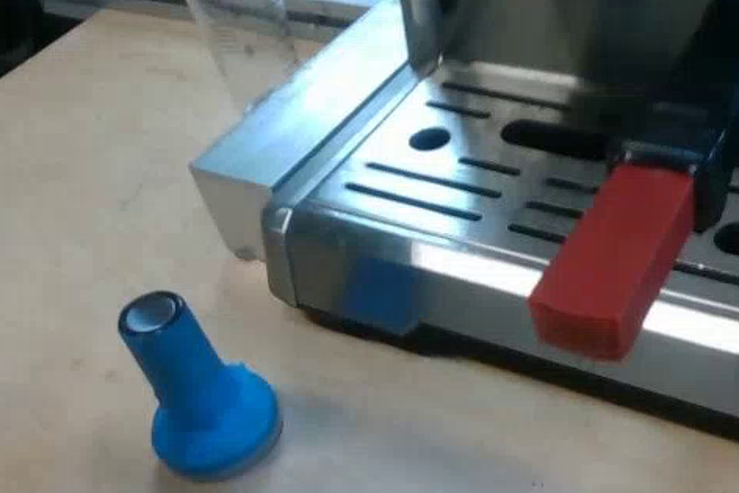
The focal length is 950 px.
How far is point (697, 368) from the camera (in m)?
0.324
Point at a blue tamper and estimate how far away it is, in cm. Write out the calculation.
Position in the image: (196, 398)
Endpoints: (118, 324), (256, 463)
Span in pixels = sqrt((256 - 118)^2 + (463 - 324)^2) = 196 px
Real span: about 7.4 cm
Depth = focal length * real span / span in pixels = 950 * 7.4 / 196 = 35.9 cm
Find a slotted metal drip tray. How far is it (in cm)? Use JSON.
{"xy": [462, 187], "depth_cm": 39.0}
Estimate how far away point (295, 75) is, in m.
0.480
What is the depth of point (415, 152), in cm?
40.7
